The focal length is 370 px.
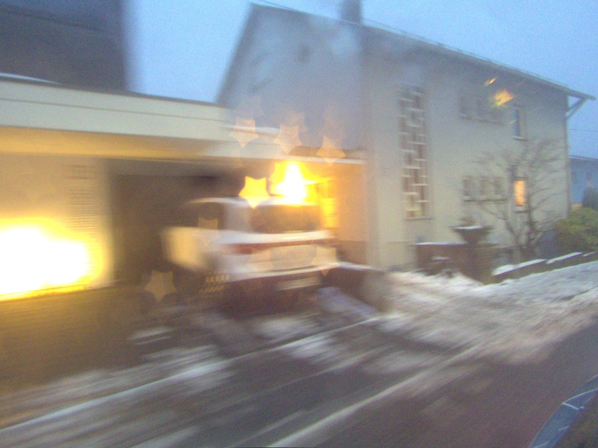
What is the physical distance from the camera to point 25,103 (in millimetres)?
4335

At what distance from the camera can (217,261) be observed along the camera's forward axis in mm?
5331

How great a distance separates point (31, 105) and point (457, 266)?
861cm

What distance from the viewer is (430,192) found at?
39.4 ft

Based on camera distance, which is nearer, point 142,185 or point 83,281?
point 83,281

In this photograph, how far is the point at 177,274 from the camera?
25.5 ft

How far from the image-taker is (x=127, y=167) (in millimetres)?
8025

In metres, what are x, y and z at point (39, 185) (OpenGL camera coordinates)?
(-4.41, 0.63, -6.05)

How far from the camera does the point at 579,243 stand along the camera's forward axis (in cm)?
1435

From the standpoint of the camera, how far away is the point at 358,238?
10.7 meters

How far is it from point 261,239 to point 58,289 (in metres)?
3.92

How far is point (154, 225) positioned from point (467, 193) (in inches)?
404

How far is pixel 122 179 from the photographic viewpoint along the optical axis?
885 cm

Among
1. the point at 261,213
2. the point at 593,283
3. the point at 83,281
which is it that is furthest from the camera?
the point at 593,283

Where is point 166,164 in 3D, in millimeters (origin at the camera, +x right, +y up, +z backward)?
(-2906, 1261, -7981)

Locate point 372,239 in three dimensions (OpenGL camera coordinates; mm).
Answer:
(2033, -426, -10434)

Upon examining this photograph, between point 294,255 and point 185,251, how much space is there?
2542 millimetres

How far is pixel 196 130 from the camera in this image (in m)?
5.57

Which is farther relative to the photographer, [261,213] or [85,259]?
[85,259]

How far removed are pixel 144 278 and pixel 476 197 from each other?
9272 mm

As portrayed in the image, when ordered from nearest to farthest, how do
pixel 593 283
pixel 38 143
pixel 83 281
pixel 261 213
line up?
1. pixel 261 213
2. pixel 38 143
3. pixel 83 281
4. pixel 593 283

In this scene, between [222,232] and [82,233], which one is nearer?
[222,232]

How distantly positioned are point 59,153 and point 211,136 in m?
2.81
